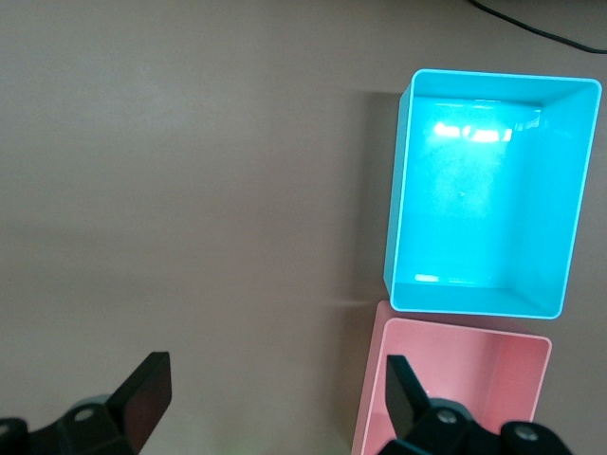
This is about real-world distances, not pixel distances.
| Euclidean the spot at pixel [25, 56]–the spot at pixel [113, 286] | 35.2 cm. |
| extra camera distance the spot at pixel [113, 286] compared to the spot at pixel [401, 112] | 7.9 cm. |
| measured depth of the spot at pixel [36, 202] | 54.9 cm. |
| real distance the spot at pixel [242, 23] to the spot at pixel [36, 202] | 40.5 cm. |
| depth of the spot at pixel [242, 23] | 50.1 cm. |
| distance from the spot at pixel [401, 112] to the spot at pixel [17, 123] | 55.0 cm. |
